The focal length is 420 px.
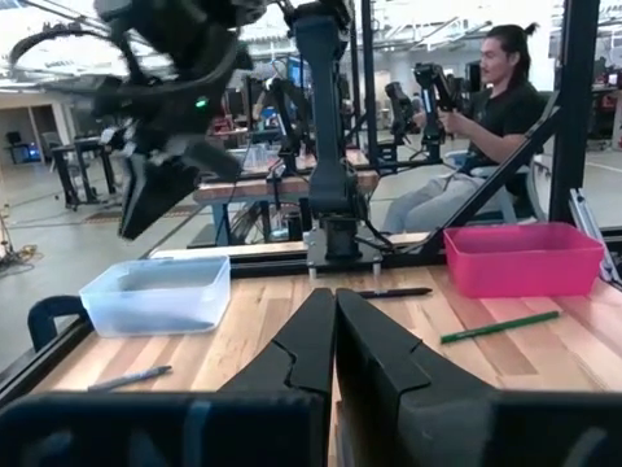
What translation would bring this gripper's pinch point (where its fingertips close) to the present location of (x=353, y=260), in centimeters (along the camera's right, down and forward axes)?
(6.3, 2.5, 60.4)

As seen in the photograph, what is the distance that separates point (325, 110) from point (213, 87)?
302 millimetres

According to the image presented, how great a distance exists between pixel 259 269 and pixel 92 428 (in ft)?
2.331

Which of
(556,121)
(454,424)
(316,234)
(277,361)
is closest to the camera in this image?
(454,424)

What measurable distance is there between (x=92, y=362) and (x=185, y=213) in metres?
4.061

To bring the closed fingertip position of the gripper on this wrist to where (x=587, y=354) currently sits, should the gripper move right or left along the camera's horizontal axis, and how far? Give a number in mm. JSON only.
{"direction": "right", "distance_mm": 285}

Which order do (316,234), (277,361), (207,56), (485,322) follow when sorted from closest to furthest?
(277,361) → (207,56) → (485,322) → (316,234)

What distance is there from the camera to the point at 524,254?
1.834 ft

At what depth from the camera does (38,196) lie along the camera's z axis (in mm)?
4969

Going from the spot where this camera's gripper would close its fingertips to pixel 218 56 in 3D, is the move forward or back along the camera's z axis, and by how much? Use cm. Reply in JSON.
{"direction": "forward", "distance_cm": 24.4}

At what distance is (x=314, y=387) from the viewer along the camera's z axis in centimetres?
5.9

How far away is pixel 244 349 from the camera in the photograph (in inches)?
20.16

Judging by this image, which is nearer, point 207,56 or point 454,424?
point 454,424

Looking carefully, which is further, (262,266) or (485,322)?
(262,266)

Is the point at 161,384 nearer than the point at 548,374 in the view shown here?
No

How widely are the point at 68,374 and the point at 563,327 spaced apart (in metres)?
0.590

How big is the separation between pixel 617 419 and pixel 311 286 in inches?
25.43

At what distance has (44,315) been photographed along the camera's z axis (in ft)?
1.937

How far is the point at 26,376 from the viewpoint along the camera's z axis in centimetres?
46.8

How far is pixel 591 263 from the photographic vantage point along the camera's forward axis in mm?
555

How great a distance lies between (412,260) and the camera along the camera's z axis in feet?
2.356

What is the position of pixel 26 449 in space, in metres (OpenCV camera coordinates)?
(-0.024, 0.018, 0.034)

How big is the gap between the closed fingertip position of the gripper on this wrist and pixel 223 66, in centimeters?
30.3

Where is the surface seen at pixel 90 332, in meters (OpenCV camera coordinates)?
(-0.314, 0.141, 0.583)

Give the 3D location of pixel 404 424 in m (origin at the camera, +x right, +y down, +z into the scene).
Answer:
(0.013, 0.026, 0.056)

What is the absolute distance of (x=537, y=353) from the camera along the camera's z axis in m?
0.455

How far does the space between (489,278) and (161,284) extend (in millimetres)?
494
